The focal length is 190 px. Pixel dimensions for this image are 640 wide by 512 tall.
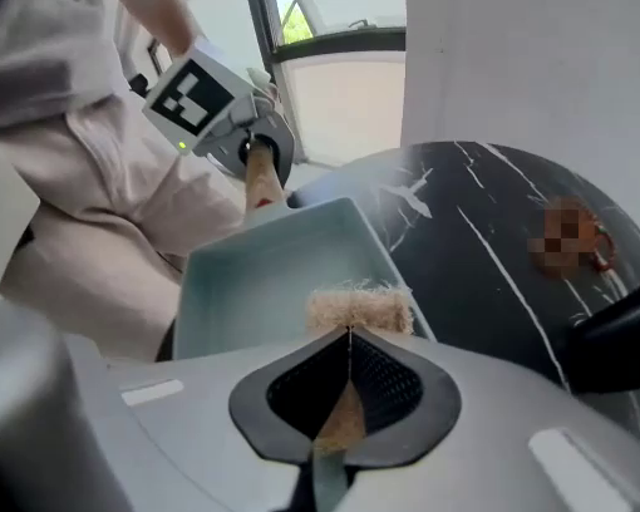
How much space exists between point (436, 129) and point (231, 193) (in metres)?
0.60

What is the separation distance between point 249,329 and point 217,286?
0.06 meters

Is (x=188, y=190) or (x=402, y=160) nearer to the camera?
(x=402, y=160)

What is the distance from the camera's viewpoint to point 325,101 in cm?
97.1

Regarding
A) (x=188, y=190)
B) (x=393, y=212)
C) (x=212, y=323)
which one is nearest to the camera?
(x=212, y=323)

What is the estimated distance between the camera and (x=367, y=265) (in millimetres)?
155

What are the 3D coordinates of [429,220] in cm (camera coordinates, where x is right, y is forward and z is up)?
(11.1, 17.0, 3.5)

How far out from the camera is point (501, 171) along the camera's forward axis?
7.20 inches

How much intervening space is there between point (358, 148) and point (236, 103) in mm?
1186

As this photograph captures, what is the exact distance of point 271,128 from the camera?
181 millimetres

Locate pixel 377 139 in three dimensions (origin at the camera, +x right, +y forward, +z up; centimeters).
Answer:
(33.1, 98.1, 70.2)

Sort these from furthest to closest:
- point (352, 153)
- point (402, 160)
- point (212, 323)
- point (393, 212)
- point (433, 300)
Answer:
point (352, 153), point (402, 160), point (393, 212), point (212, 323), point (433, 300)

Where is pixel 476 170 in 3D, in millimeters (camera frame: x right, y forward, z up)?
(217, 194, 118)

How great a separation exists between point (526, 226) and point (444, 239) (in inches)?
4.32

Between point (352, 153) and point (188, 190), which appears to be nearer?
point (188, 190)

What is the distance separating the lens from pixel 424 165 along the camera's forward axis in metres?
0.22

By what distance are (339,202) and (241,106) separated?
0.423 ft

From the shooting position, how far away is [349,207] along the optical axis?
0.527 feet

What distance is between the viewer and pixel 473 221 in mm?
156

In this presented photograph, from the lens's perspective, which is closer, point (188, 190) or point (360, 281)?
point (360, 281)

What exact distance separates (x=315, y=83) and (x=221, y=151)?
1.19 metres

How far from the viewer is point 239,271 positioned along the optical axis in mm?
180

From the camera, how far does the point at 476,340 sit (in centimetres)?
10.6
